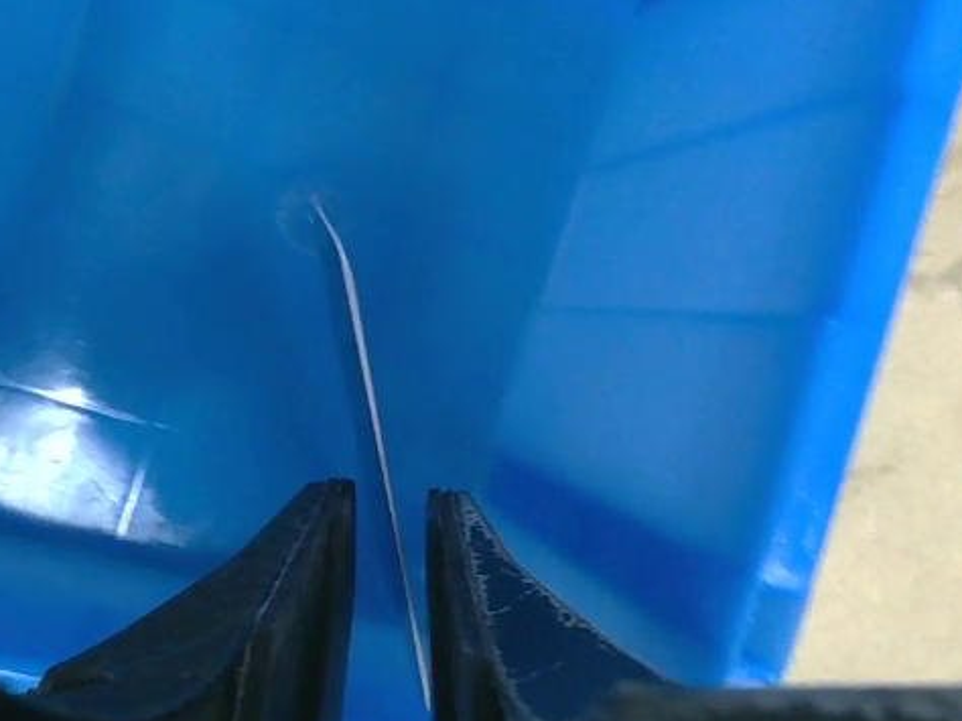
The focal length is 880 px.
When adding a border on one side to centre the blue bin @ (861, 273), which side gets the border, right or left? right
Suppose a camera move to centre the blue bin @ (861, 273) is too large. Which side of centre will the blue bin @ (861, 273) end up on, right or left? left
